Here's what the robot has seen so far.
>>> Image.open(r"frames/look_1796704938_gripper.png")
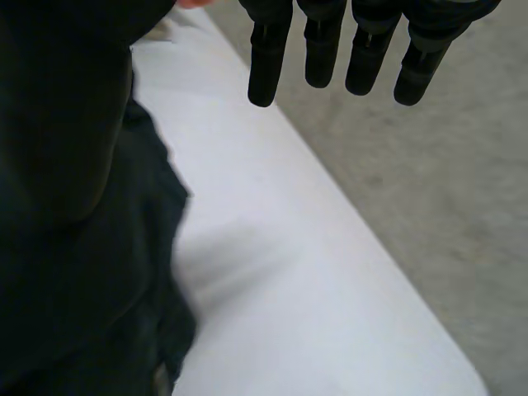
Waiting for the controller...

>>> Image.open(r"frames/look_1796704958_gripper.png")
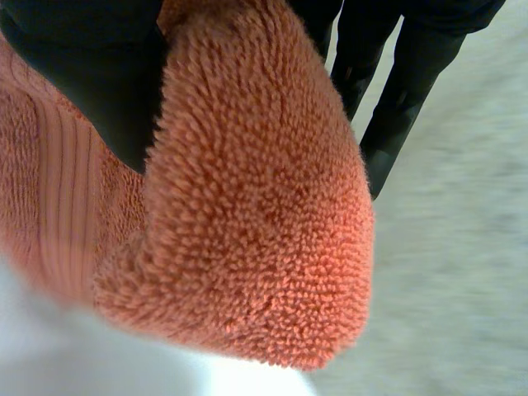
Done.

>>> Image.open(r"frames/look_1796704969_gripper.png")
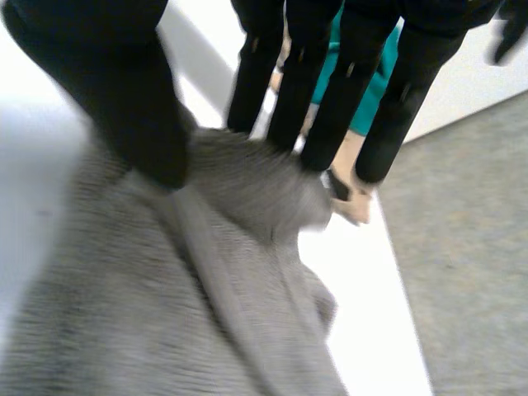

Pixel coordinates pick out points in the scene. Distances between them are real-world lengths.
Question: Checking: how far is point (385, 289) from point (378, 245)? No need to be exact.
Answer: 106mm

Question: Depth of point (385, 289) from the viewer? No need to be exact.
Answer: 555mm

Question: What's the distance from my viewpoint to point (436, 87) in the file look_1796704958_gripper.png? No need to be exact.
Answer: 569mm

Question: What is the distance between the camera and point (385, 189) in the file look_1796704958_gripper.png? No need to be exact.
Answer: 558mm

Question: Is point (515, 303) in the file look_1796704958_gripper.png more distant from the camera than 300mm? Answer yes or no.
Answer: yes

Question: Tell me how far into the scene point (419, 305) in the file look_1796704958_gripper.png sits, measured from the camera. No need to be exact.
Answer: 495mm

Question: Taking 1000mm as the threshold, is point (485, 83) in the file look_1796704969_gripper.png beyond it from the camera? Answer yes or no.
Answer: no

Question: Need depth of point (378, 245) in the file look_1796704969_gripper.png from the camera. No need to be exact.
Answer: 637mm

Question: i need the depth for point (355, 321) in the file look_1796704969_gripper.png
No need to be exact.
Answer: 379mm

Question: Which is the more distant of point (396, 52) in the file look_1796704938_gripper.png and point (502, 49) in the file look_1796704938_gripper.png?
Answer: point (396, 52) in the file look_1796704938_gripper.png

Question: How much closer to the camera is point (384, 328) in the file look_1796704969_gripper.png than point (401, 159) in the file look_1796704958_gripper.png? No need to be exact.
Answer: 101mm

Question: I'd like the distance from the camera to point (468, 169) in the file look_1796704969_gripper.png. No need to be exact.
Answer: 745mm

